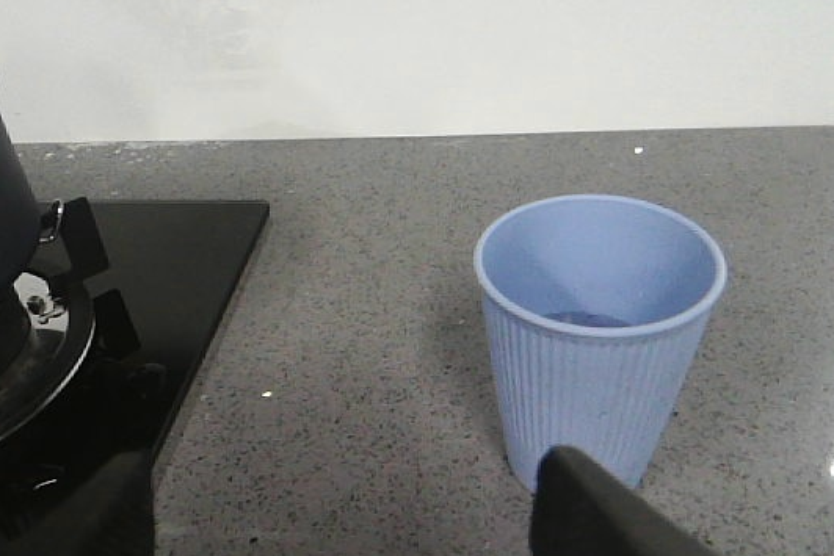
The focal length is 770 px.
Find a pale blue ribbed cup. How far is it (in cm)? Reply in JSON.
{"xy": [602, 285], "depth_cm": 30.4}
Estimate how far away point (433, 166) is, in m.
0.539
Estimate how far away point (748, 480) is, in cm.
31.6
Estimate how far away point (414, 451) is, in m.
0.344
